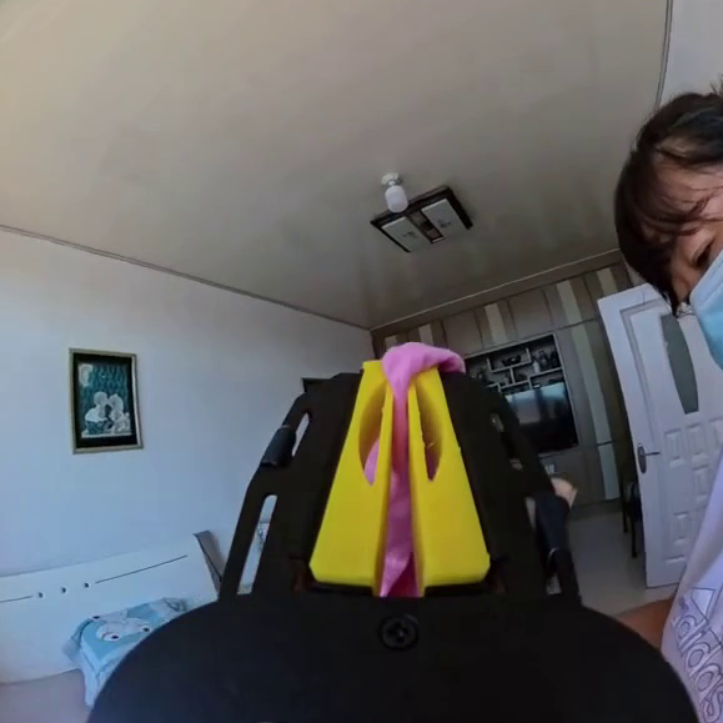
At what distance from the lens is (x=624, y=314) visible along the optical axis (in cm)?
206.3

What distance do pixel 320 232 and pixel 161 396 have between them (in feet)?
6.11

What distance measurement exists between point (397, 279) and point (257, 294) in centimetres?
156.8

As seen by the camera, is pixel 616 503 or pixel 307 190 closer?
pixel 307 190

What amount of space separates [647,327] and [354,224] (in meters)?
2.42

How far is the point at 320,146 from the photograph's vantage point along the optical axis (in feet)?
6.31

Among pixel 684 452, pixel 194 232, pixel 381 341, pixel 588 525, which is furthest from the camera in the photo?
pixel 381 341

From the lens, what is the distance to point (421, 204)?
99.54 inches

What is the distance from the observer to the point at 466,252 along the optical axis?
135.84 inches

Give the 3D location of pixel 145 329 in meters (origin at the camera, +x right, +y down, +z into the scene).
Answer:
(-1.783, -0.264, 2.571)

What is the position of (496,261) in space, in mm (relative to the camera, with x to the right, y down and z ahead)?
(1531, -1144, 3701)

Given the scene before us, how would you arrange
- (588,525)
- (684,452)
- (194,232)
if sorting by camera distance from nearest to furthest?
1. (684,452)
2. (194,232)
3. (588,525)

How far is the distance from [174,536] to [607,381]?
4.98m

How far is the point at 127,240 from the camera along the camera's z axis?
2349 millimetres

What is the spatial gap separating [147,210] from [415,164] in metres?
1.93

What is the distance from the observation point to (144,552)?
1972 mm

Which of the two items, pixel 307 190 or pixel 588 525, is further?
pixel 588 525

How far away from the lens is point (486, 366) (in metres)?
4.99

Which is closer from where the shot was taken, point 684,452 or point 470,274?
point 684,452

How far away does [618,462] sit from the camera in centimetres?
366.9

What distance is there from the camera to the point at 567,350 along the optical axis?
4118mm

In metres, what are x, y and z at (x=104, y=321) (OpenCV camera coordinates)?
(-1.997, -0.305, 2.283)

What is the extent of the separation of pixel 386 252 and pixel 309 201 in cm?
108.7
